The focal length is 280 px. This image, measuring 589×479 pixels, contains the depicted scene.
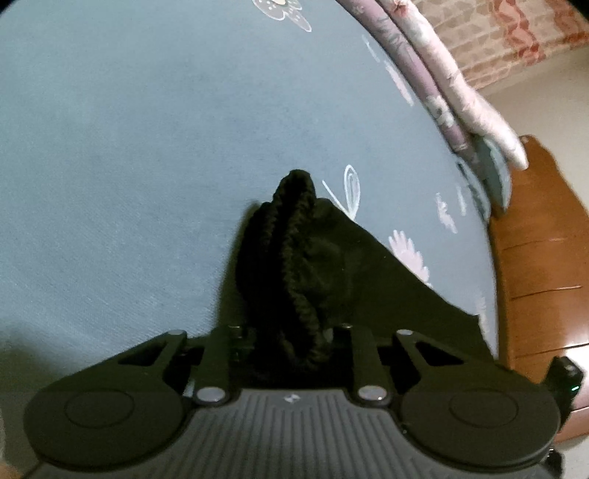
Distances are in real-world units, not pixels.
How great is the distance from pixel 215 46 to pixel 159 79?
77mm

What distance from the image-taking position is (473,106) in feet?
2.572

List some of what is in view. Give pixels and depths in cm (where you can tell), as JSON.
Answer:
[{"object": "patterned curtain", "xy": [515, 33]}, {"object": "blue floral bedsheet", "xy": [129, 147], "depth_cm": 12.0}]

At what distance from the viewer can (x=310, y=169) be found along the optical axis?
22.0 cm

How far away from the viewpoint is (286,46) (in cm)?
25.9

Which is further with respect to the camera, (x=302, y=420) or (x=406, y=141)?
(x=406, y=141)

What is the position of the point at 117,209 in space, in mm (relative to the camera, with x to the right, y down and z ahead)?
(-84, -19, 112)

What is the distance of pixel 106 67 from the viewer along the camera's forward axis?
4.43 inches

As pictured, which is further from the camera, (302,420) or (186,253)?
(186,253)

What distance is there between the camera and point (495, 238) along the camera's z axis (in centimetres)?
105.6

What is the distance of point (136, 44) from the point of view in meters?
0.129

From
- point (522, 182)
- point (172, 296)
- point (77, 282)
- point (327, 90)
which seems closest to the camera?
point (77, 282)

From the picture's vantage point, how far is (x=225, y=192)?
0.159m

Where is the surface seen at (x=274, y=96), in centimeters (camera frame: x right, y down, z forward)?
(-1.5, -13.5, 21.5)

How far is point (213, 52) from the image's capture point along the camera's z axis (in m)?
0.178

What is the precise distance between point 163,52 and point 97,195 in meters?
0.123

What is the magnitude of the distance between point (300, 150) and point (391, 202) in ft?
0.527

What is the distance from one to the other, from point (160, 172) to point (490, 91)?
2.779 metres
